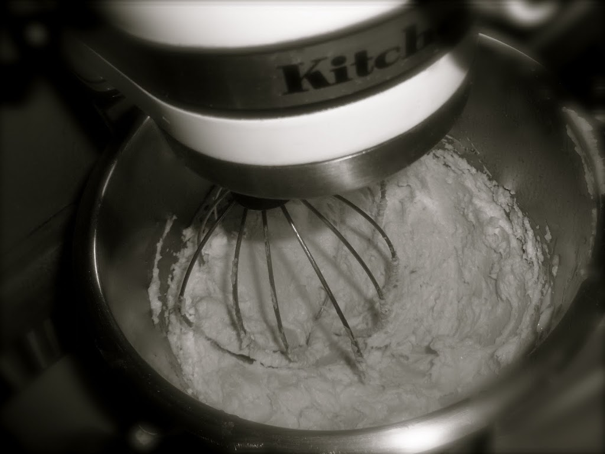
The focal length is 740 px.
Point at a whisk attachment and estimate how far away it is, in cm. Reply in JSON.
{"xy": [313, 262], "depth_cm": 34.8}
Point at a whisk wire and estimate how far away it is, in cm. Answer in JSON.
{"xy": [325, 286], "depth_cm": 35.4}
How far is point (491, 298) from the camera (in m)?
0.400
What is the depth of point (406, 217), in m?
0.430
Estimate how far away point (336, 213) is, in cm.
43.0
